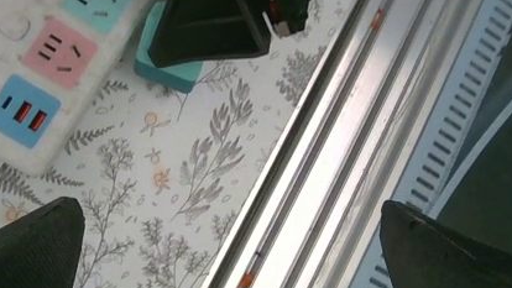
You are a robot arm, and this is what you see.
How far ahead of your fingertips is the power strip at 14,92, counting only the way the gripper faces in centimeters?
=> around 12.8 cm
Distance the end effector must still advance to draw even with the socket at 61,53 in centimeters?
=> around 15.2 cm
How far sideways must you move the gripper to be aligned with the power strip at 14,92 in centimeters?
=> 12.9 cm left
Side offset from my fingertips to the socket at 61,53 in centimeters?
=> 10.4 cm left
